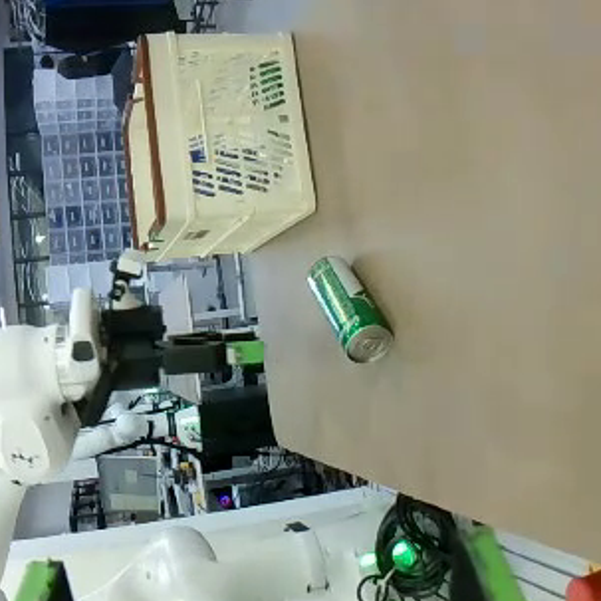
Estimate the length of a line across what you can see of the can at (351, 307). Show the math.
Actual span ≈ 5.1 cm
Edge pixels: (330, 322), (370, 295)
Apparent span = √((370 − 330)² + (322 − 295)²) = 48 px
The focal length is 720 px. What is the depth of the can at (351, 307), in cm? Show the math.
Depth = focal length × actual span ÷ apparent span = 720 × 5.1 ÷ 48 = 76.5 cm
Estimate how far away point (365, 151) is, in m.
0.747
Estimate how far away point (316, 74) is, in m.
0.851
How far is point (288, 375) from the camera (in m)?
1.129
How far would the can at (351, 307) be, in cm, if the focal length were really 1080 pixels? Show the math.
Depth = focal length × actual span ÷ apparent span = 1080 × 5.1 ÷ 48 = 114.8 cm
